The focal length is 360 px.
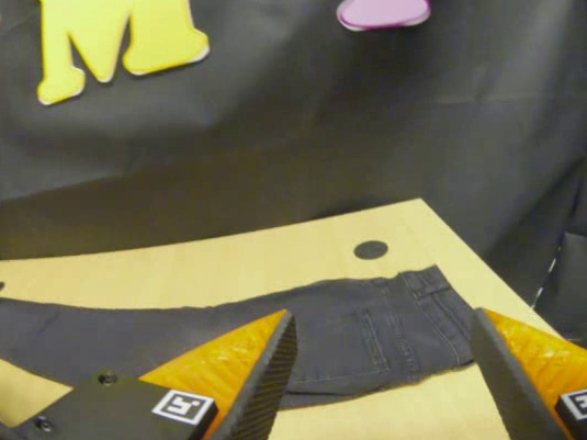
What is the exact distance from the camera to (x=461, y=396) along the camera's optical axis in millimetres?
261

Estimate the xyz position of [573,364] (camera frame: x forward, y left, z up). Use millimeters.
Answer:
(74, -81, -57)

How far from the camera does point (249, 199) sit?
62.6 cm

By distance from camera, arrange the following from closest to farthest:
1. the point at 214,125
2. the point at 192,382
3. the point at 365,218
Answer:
the point at 192,382 → the point at 214,125 → the point at 365,218

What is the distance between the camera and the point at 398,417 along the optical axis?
263 millimetres

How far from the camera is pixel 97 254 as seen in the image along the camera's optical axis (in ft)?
2.245

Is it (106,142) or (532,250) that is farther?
(532,250)

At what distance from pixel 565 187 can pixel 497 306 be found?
0.452 meters

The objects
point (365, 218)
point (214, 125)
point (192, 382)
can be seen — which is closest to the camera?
point (192, 382)

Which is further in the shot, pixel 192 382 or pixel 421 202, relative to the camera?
pixel 421 202

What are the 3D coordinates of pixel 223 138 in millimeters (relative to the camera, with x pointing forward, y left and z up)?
(546, 118, 143)

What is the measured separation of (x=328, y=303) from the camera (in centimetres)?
42.2

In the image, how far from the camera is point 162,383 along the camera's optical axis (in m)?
0.093

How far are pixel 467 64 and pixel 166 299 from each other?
2.203 feet

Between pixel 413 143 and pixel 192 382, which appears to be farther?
pixel 413 143

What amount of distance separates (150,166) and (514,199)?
2.267ft

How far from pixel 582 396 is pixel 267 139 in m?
0.552

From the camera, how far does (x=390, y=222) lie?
1.997 ft

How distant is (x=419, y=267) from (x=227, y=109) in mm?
394

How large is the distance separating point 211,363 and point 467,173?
0.634m

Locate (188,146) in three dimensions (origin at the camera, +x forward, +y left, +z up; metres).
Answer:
(0.548, 0.178, 0.129)

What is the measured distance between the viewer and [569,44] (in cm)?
42.9

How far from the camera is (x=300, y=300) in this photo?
0.445 meters
